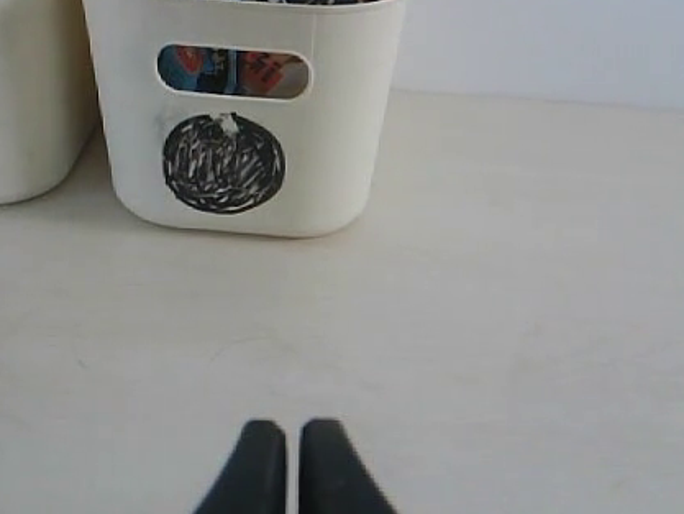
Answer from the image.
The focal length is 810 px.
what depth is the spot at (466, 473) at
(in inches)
about 13.6 in
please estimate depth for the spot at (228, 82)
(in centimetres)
about 46.0 cm
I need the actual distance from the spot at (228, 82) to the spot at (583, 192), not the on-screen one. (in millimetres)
about 249 mm
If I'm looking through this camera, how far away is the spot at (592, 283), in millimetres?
about 466 mm
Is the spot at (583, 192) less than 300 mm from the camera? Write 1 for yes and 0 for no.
0
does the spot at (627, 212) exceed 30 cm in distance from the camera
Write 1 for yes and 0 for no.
1
